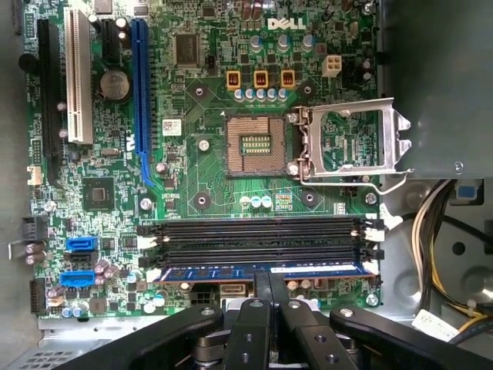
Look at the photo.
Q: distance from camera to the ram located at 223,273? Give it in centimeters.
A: roughly 19.8 centimeters
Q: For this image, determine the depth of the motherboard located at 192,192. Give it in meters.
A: roughly 0.212 meters
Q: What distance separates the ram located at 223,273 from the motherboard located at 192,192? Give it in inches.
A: roughly 2.3 inches
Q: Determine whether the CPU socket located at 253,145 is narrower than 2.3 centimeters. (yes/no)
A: no
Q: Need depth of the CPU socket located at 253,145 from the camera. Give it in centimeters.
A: roughly 21.1 centimeters
